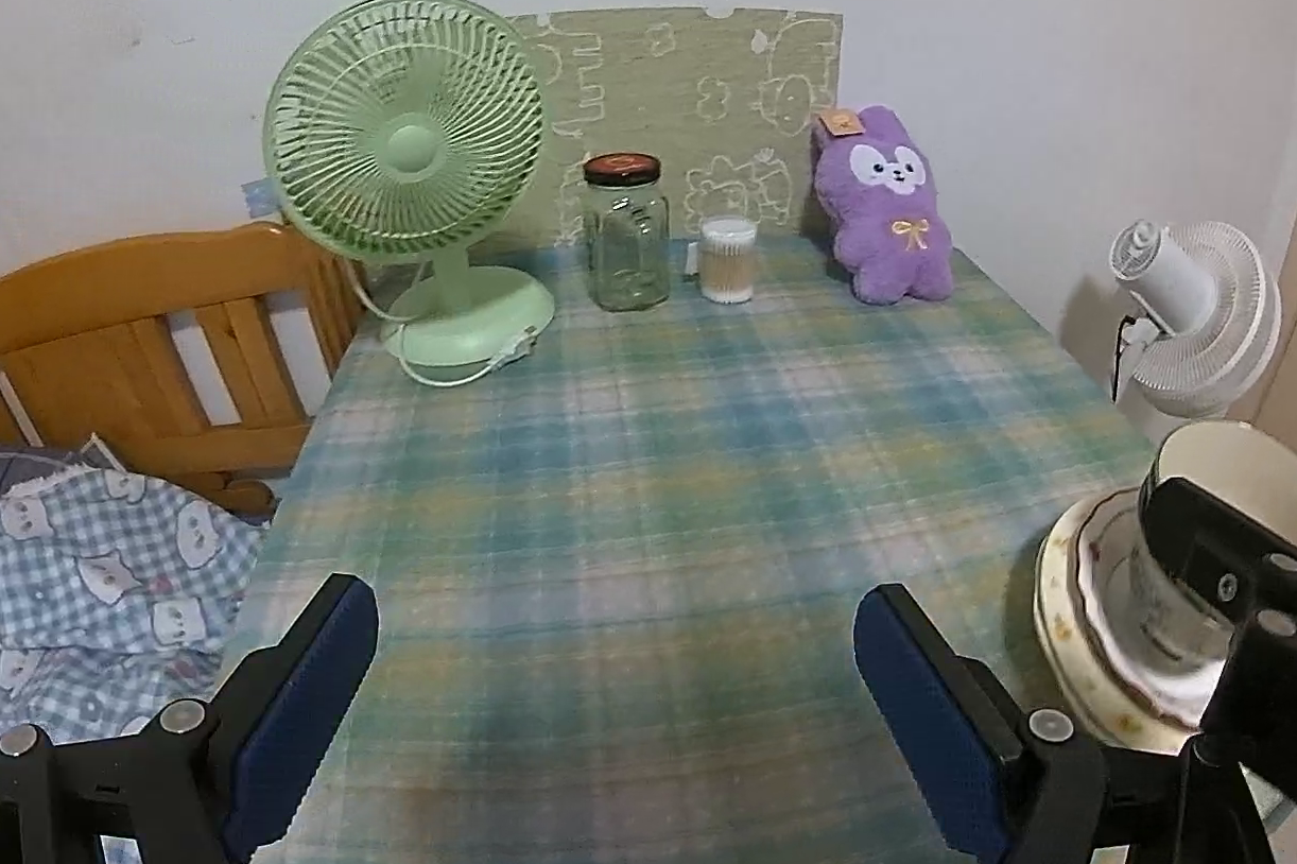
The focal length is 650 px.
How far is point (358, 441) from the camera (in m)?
0.49
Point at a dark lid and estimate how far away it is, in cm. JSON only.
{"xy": [607, 171], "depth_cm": 55.5}
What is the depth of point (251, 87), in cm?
57.3
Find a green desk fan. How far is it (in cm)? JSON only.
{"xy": [407, 119], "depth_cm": 39.8}
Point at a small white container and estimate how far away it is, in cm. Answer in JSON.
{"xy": [725, 253], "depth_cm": 60.0}
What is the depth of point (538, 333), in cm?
60.3
